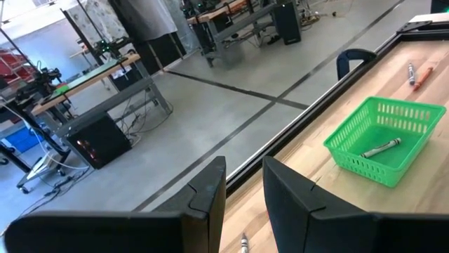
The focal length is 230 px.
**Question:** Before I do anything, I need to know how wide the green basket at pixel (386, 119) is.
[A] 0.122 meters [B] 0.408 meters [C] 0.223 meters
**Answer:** A

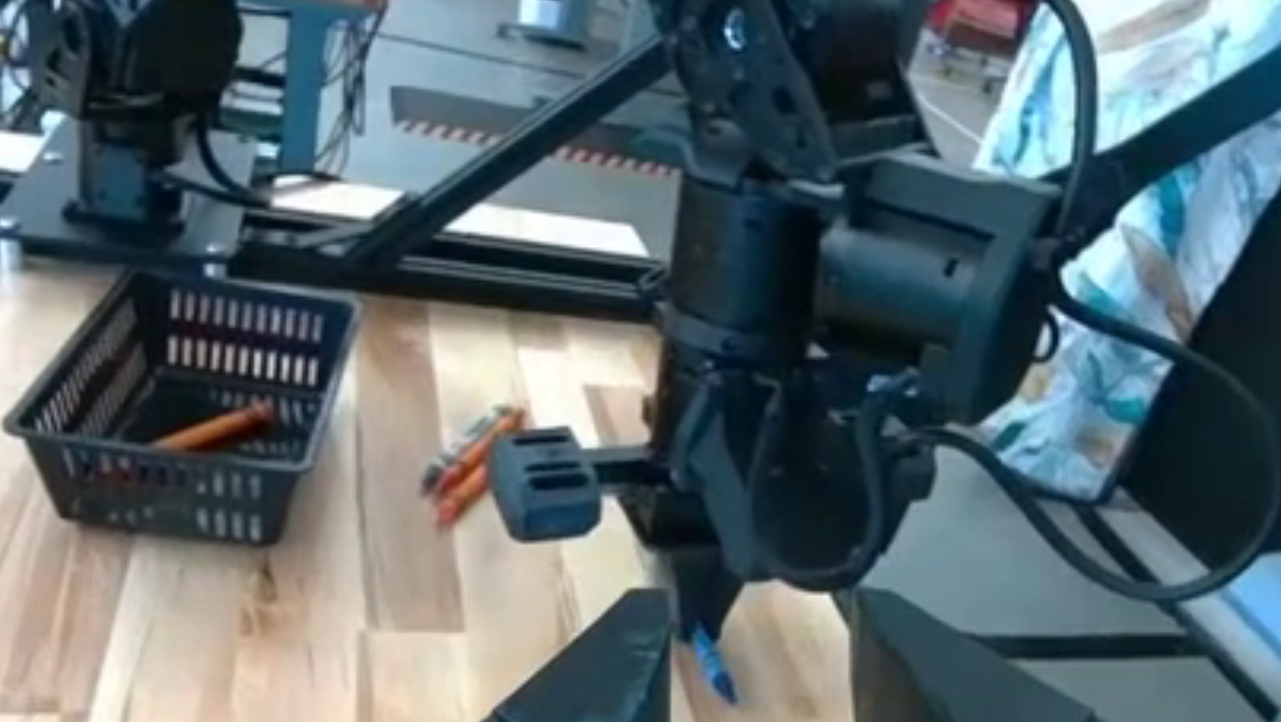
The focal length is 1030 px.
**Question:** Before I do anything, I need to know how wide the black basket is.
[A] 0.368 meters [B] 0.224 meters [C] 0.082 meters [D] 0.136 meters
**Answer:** D

